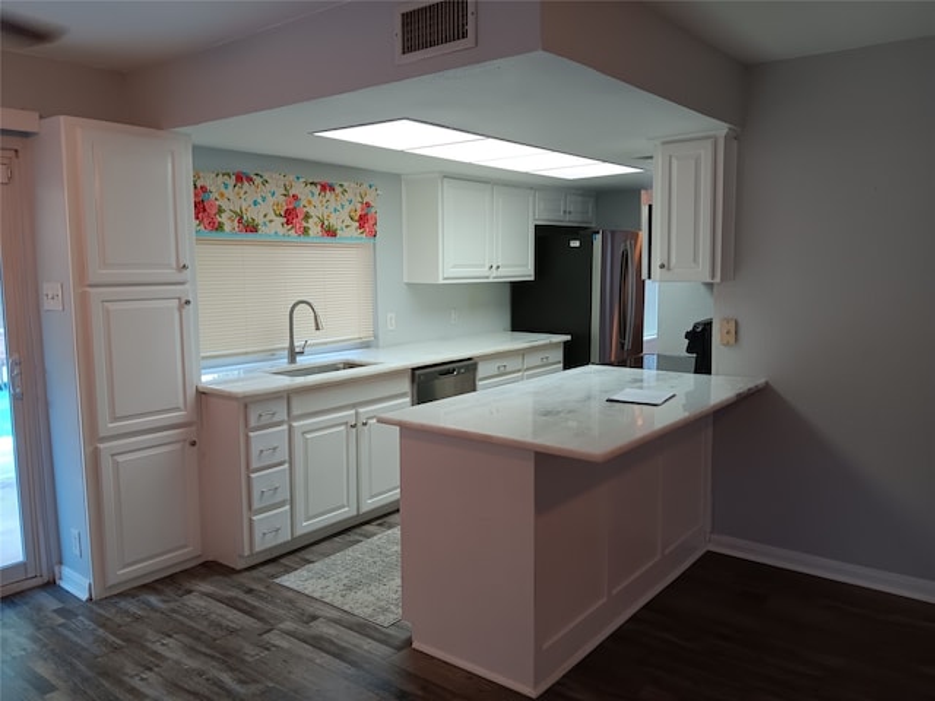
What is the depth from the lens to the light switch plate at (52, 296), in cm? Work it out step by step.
Edges: (52, 282), (52, 311)
True span across the view ≈ 12.8 cm
Span in pixels = 311 − 282 = 29 px
Focal length ≈ 730 px
Depth = focal length × true span / span in pixels = 730 × 12.8 / 29 = 322.2 cm
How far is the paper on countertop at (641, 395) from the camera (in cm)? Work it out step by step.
Edges: (611, 395), (671, 399)
True span across the view ≈ 25.7 cm
Span in pixels = √((671 − 611)² + (399 − 395)²) = 60 px
Depth = focal length × true span / span in pixels = 730 × 25.7 / 60 = 312.7 cm
